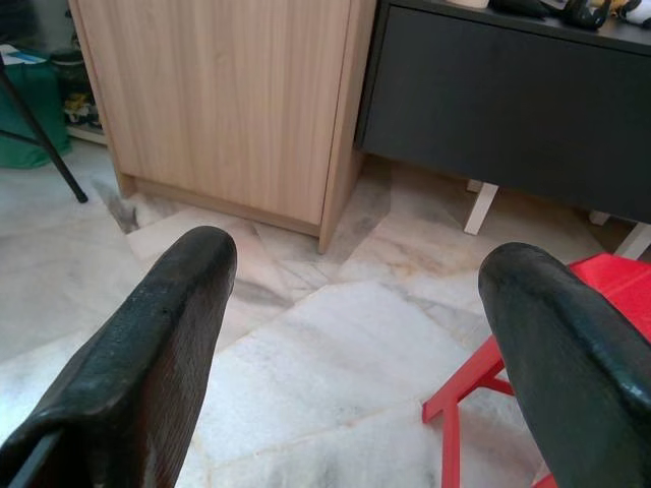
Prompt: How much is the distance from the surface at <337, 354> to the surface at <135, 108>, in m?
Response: 0.692 m.

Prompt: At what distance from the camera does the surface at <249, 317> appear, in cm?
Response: 86.4 cm.

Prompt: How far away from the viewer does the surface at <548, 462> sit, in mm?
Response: 77 mm.

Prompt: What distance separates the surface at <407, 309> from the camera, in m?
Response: 0.930 m.

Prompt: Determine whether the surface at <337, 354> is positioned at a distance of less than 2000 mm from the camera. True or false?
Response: True.

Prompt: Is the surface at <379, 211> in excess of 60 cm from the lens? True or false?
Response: True.

